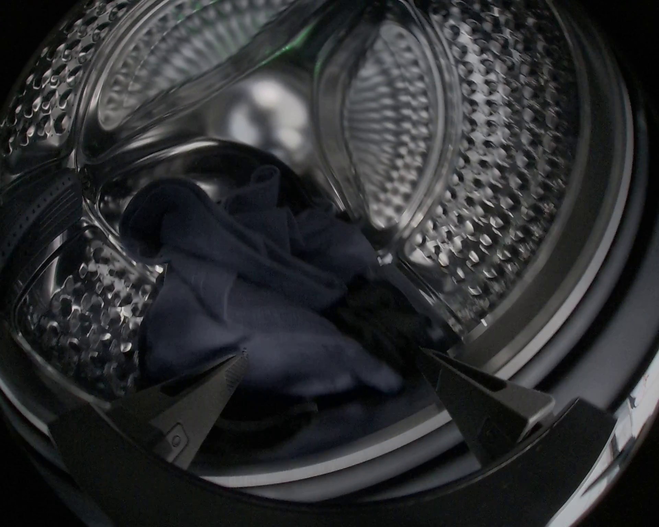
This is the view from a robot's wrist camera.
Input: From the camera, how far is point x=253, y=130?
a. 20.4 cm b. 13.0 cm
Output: b. 13.0 cm
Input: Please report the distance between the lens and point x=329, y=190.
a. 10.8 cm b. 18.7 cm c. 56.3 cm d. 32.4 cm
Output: b. 18.7 cm
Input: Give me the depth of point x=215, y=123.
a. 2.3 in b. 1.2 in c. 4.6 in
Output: c. 4.6 in
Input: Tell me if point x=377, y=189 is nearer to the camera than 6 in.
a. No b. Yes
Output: a. No
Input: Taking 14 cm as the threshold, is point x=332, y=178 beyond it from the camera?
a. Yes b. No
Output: a. Yes
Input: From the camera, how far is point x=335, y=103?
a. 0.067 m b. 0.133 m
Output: b. 0.133 m
